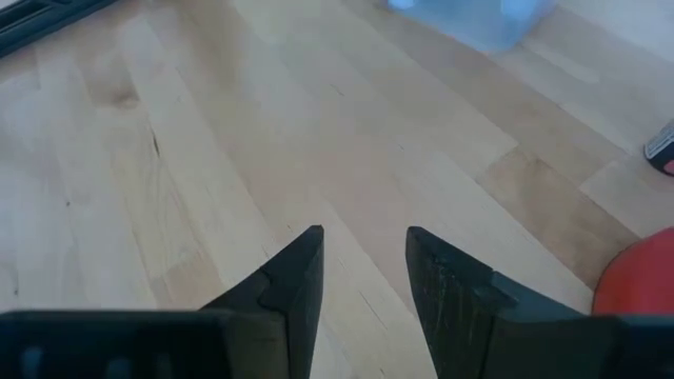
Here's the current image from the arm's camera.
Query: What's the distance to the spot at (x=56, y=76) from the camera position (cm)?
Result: It's 39.2 cm away.
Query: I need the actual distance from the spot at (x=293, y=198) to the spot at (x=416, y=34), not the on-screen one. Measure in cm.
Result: Around 20.3 cm, point to point.
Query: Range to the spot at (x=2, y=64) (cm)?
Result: 42.2 cm.
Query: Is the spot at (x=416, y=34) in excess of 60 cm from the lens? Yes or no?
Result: No.
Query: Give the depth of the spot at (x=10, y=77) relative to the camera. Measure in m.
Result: Its depth is about 0.405 m.
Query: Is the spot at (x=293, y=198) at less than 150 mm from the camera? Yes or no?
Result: No.
